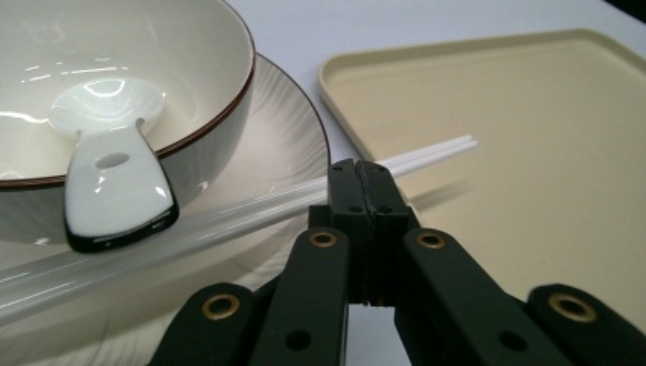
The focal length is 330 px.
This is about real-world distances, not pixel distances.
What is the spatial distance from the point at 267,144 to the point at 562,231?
0.180m

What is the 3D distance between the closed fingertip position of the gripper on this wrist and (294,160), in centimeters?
6.1

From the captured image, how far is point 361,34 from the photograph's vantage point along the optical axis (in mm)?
288

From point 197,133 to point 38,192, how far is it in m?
0.041

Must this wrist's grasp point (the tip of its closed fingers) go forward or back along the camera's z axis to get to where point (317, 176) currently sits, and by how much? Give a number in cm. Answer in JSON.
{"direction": "forward", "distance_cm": 3.8}

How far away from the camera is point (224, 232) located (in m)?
0.103

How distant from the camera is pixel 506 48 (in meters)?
0.320

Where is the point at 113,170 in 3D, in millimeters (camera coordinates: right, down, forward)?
(-53, -3, 83)

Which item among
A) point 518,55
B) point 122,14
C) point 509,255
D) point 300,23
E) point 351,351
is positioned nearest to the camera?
point 351,351

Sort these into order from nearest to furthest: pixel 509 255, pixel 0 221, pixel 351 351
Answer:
pixel 0 221 < pixel 351 351 < pixel 509 255

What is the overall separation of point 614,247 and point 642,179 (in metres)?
0.087

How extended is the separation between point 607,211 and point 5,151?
33.4 centimetres

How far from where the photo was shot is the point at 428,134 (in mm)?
219

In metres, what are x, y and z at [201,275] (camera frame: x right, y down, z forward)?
(-0.049, 0.037, 0.134)

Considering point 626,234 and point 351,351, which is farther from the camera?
point 626,234

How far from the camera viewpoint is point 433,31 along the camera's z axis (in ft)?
1.055

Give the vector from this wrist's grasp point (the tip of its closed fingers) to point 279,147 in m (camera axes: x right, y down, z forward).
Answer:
(-0.033, -0.021, 0.062)

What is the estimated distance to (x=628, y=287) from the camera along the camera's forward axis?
0.592ft

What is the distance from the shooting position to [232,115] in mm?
111

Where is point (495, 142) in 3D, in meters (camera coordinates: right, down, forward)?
(0.121, -0.028, 0.231)

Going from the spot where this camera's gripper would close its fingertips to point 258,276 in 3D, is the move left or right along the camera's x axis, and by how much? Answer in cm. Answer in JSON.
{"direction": "left", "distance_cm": 3.4}

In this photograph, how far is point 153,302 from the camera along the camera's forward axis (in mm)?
124

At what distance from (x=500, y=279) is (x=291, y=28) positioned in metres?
0.235

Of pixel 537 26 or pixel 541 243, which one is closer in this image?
pixel 541 243

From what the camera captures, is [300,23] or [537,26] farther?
[537,26]

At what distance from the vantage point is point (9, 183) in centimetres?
7.6

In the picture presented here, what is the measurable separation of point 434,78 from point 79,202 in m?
0.253
